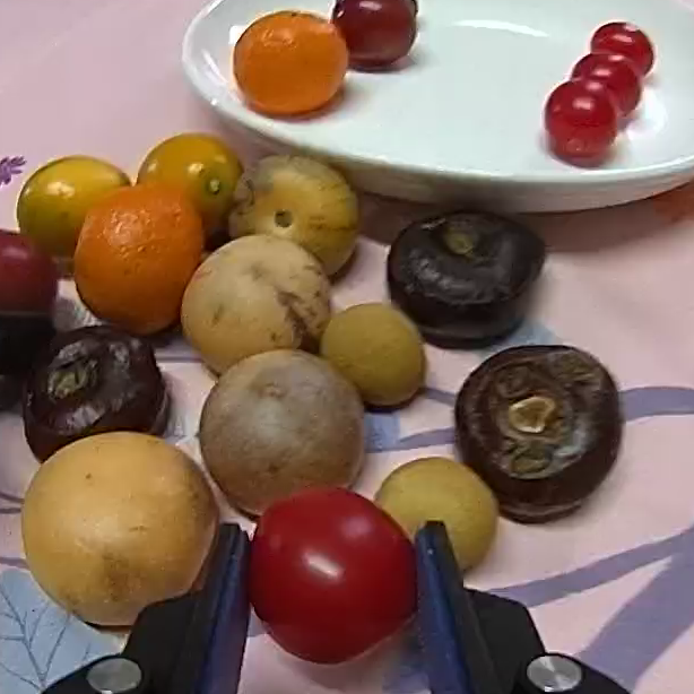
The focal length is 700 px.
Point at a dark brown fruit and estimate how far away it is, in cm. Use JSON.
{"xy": [537, 418], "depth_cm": 15.9}
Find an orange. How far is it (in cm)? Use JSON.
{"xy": [292, 55], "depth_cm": 25.1}
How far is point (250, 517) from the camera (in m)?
0.166
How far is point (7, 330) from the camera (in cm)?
17.3
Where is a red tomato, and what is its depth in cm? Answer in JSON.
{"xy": [330, 577], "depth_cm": 10.8}
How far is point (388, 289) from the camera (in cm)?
20.1
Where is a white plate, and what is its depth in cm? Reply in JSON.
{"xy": [443, 128], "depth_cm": 26.7}
